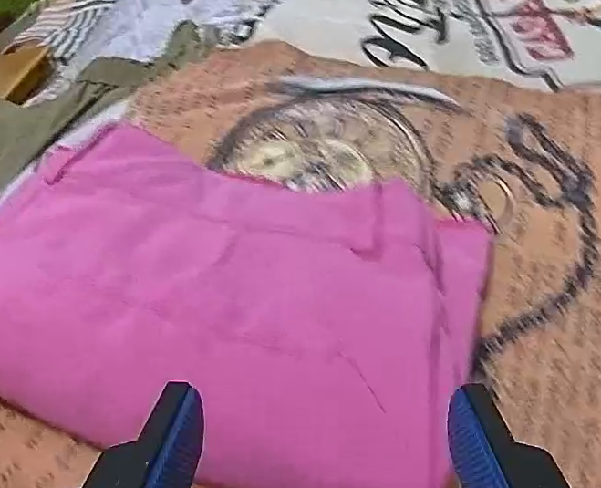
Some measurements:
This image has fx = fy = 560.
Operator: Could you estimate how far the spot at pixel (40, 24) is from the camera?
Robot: Depth: 40.5 inches.
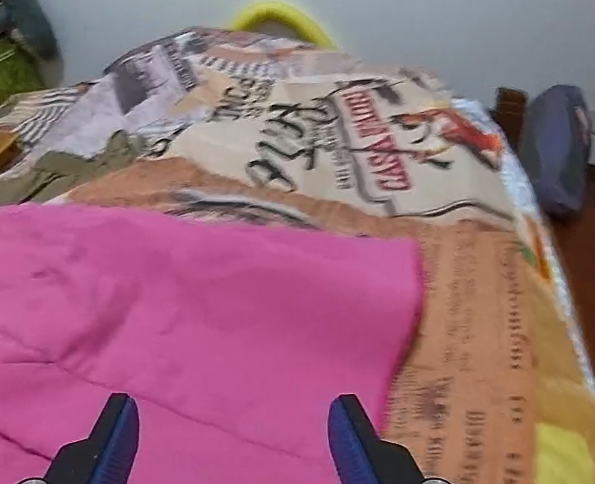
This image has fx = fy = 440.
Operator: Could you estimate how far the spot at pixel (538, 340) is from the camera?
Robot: Depth: 12.0 inches.
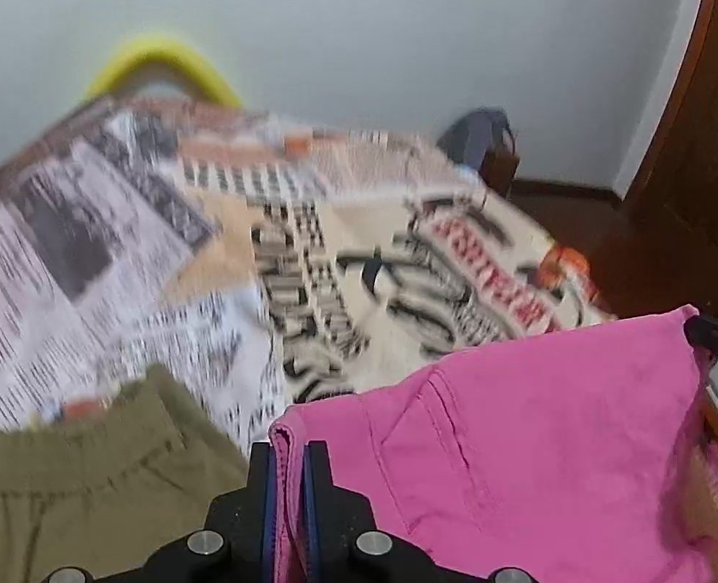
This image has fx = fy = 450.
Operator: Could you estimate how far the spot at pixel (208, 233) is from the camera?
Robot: Depth: 14.6 inches.
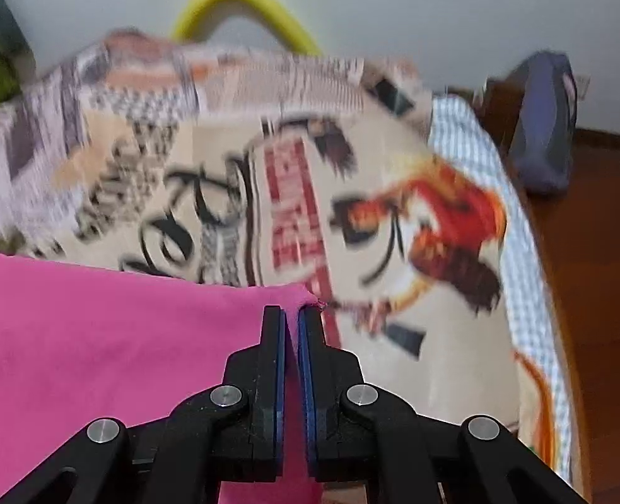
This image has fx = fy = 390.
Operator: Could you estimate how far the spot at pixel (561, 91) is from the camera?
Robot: Depth: 37.5 inches.
